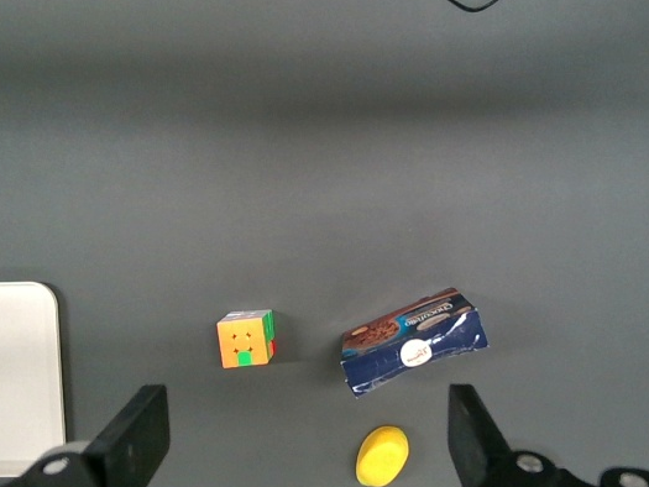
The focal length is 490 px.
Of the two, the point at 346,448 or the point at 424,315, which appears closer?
the point at 424,315

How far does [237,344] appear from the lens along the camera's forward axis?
1.910 feet

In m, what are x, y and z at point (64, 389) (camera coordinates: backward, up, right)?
(-0.671, -0.194, -0.344)

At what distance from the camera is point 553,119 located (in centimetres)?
60.0

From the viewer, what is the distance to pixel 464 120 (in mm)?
604

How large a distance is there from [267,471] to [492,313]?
362mm

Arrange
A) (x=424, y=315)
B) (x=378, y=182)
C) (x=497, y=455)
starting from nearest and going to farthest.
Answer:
1. (x=497, y=455)
2. (x=424, y=315)
3. (x=378, y=182)

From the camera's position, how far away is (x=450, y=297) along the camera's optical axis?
590mm

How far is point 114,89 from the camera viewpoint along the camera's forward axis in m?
0.62

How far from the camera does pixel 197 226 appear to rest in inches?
24.89

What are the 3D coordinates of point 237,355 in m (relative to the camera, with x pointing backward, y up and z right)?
(-0.582, -0.131, -0.101)

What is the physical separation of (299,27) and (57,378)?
553 millimetres

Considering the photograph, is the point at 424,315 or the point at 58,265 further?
the point at 58,265

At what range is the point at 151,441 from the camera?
0.13m

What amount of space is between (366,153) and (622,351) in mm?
413

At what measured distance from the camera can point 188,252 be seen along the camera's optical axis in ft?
2.09

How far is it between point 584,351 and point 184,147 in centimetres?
57.2

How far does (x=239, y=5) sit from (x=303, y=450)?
57.6cm

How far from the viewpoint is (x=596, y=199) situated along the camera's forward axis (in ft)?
2.00

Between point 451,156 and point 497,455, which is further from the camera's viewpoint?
point 451,156

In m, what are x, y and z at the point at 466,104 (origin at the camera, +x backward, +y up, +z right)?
(-0.602, 0.174, 0.177)

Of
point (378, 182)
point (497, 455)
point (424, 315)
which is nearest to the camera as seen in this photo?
point (497, 455)

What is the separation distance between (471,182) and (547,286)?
16.4cm
